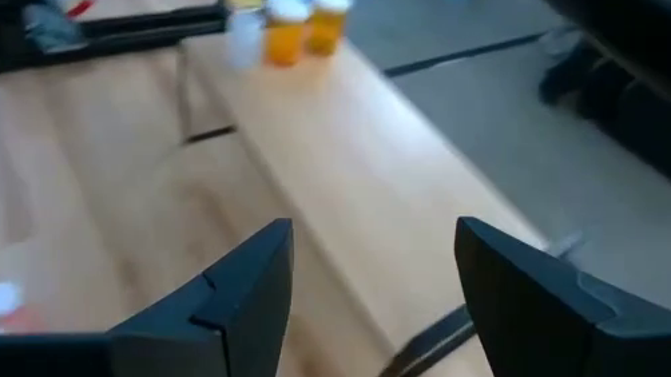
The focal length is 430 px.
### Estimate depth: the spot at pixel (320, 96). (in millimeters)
The camera is 462 mm from the spot at pixel (320, 96).

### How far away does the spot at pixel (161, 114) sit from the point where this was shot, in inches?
23.3 in from the camera.

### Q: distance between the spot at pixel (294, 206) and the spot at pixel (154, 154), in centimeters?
About 27.2 cm, straight-line.

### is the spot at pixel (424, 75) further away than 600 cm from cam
nope

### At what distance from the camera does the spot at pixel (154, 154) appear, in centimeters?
I'd say 54.6 cm.

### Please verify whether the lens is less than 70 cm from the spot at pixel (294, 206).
yep

